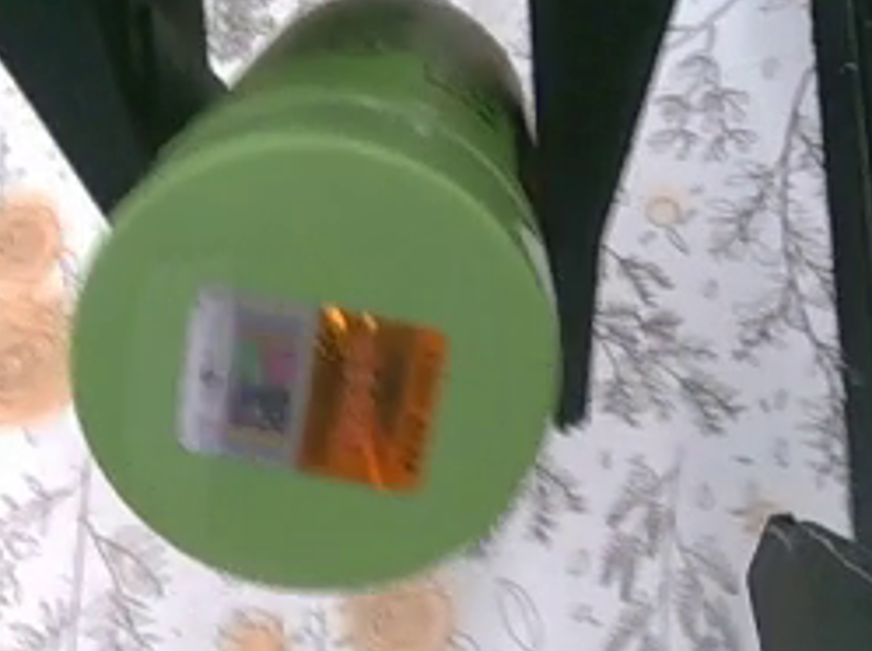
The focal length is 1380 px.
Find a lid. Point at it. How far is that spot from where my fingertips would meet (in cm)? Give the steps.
Where the fingertips would meet: pixel (355, 549), depth ≈ 14.9 cm
Lid: pixel (313, 369), depth ≈ 13.6 cm
Ahead = object depth − fingertip depth = 13.6 − 14.9 = -1.3 cm
Right of the fingertips ≈ -0.4 cm
Down from the fingertips ≈ -1.9 cm
Total distance = √(ahead² + right² + down²) = √((-1.3)² + (-0.4)² + (-1.9)²) = 2.3 cm
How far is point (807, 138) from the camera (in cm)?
39.4
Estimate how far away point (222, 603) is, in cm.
36.6
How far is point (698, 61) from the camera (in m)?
0.411
